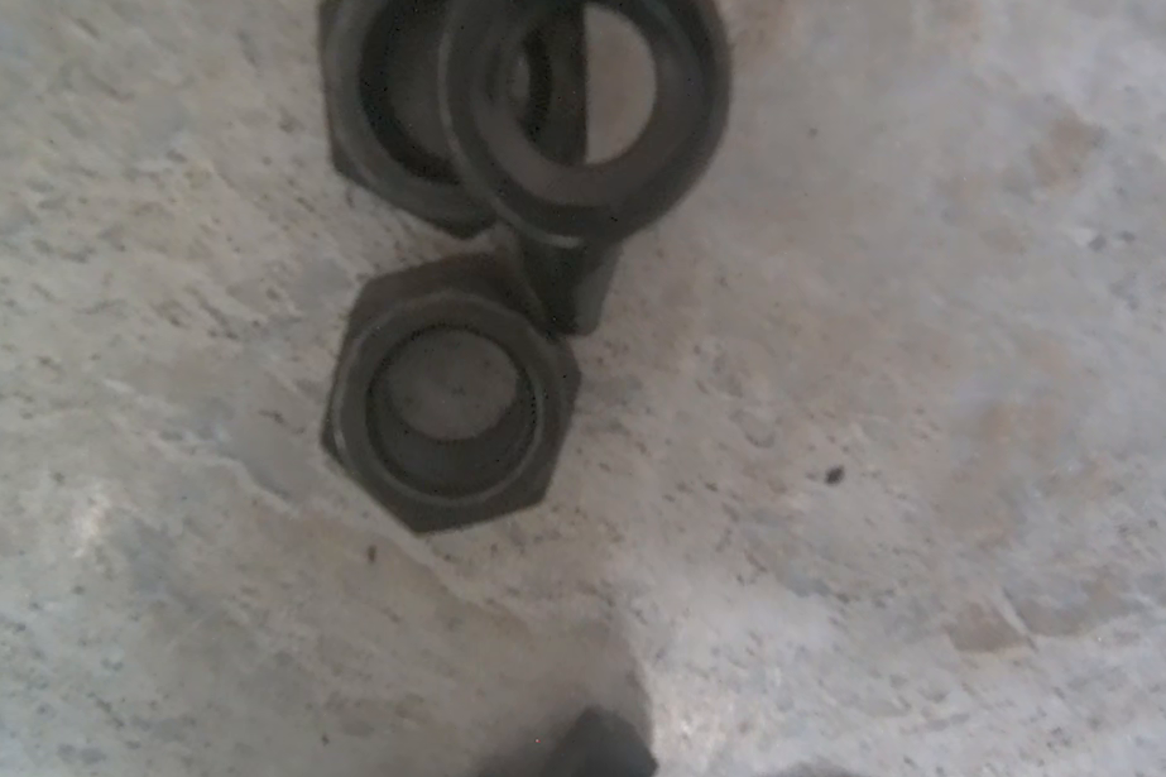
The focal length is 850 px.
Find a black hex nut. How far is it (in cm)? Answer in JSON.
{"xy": [447, 480], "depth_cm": 7.5}
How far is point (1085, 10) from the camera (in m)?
0.078
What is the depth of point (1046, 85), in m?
0.080
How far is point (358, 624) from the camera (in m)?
0.089
